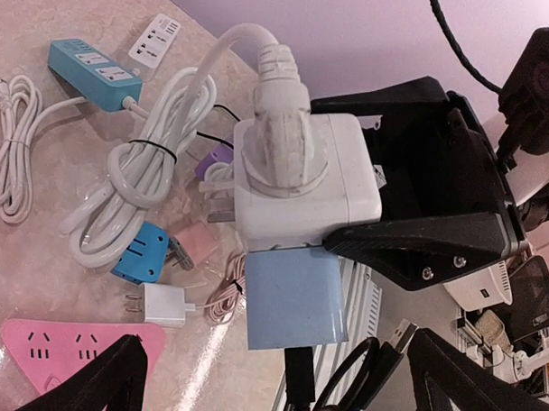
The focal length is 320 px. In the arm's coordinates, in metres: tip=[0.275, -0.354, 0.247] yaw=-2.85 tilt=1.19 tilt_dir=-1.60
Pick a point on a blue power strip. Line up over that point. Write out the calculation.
Blue power strip: at (87, 68)
Going straight down, the gripper lands at: (120, 368)
Gap right in the image ≈ -0.127 m
Gap up in the image ≈ 0.268 m
Image right, in the arm's axes = (cos(yaw), sin(yaw)) = (cos(-2.85), sin(-2.85)) = (-0.958, -0.287)
Image up, in the arm's axes = (-sin(yaw), cos(yaw)) = (0.287, -0.958)
Move = gap right × image right + gap up × image up = -0.127 × (-0.958, -0.287) + 0.268 × (0.287, -0.958) = (0.199, -0.220) m
Target = tip + move = (0.275, -0.354) + (0.199, -0.220) = (0.474, -0.574) m
Length of the move = √(0.199² + (-0.220)²) = 0.297 m
Already lined up (within 0.02 m)? 0.297 ≥ 0.02, so no
